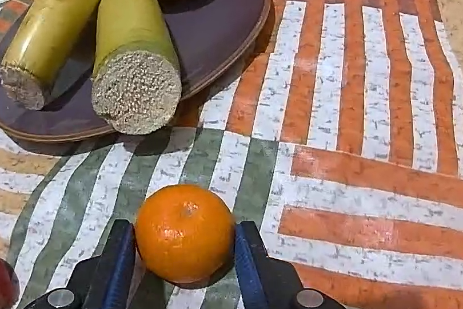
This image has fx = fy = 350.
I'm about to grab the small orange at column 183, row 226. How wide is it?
Roughly 3.2cm
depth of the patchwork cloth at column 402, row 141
Roughly 13.1cm
